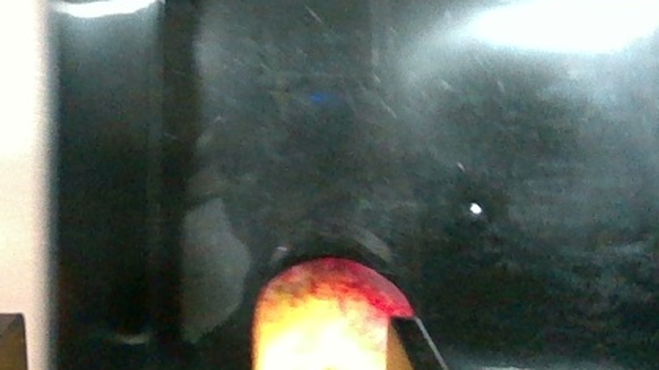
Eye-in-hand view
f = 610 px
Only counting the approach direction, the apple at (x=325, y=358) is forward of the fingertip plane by 58 millimeters.
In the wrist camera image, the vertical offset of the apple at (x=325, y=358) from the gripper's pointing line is 31 millimeters down.
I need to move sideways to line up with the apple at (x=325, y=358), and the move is 40 millimeters to the right.
